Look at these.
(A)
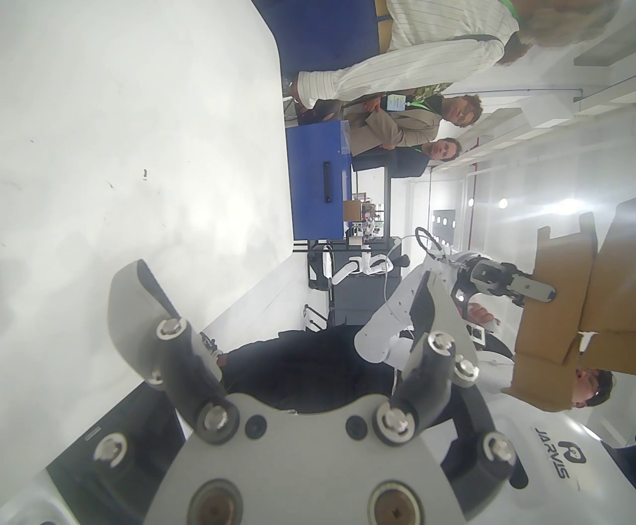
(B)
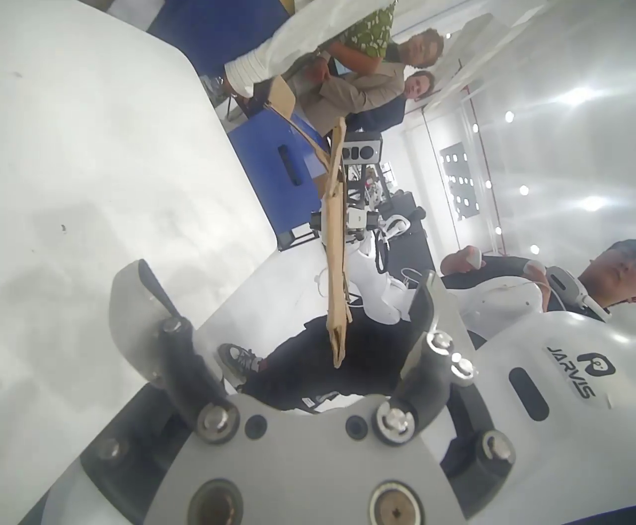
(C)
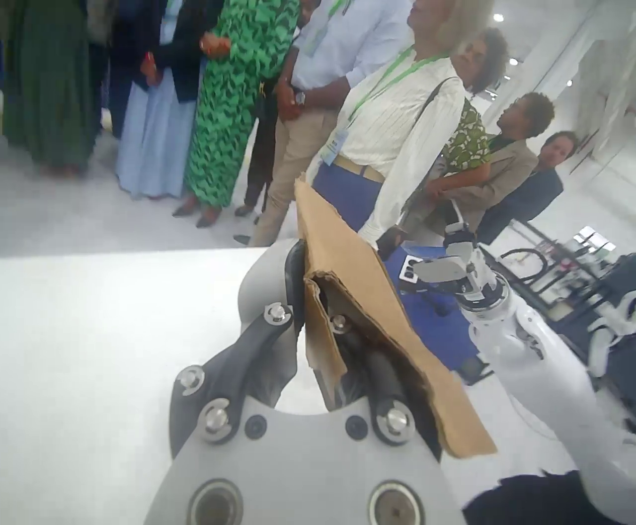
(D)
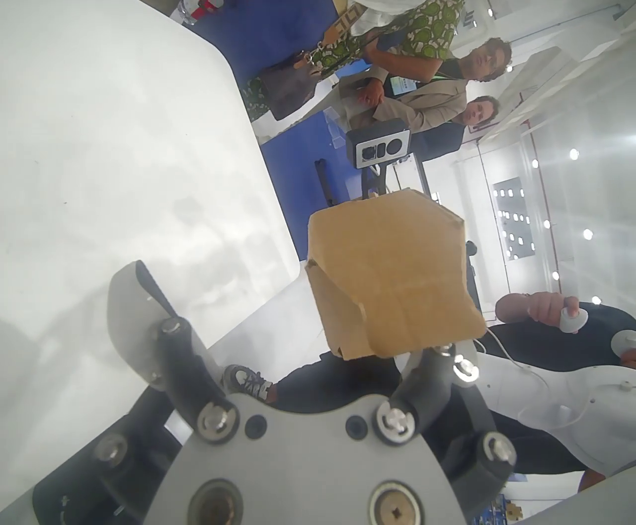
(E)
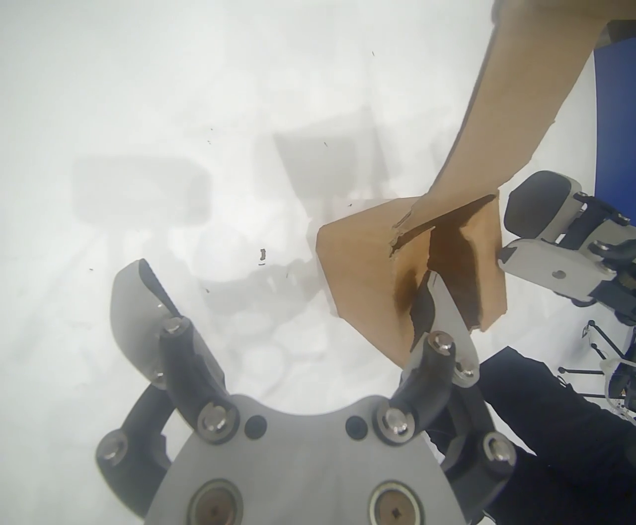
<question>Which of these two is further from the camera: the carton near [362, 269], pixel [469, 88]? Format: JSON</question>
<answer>{"estimate": "pixel [469, 88]"}</answer>
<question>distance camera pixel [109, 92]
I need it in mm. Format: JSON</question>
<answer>{"estimate_mm": 123}</answer>
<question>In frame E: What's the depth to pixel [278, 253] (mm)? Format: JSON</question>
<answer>{"estimate_mm": 173}</answer>
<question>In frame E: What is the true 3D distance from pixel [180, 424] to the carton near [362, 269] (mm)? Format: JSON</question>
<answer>{"estimate_mm": 176}</answer>
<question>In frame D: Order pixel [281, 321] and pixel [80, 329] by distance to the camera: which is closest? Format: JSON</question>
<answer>{"estimate": "pixel [80, 329]"}</answer>
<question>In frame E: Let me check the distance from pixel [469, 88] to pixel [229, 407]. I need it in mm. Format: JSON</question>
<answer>{"estimate_mm": 300}</answer>
